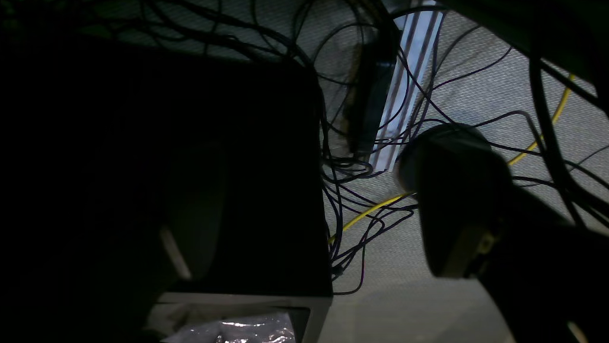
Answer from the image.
What is the range offset of pixel (257, 26) behind pixel (225, 307) in centimetres?
Answer:
~31.6 centimetres
What is the range offset of pixel (424, 19) behind pixel (295, 294) in centimetres?
Answer:
~29.1 centimetres
What is the range offset of pixel (340, 3) behind pixel (204, 326) in centimetres?
Answer:
~28.4 centimetres
Give the depth of pixel (271, 9) relative to the camera. [centimetres]
Answer:
~51.7 centimetres
Quick check: how far is pixel (271, 9) from pixel (204, 326) in centimetres?
Answer:
~46.4 centimetres
Please estimate how far pixel (257, 26) lies from pixel (225, 307). [centimetres]
Answer:
~45.1 centimetres
How far from pixel (295, 294) is pixel (340, 3) in centimetres?
Answer:
~45.9 centimetres
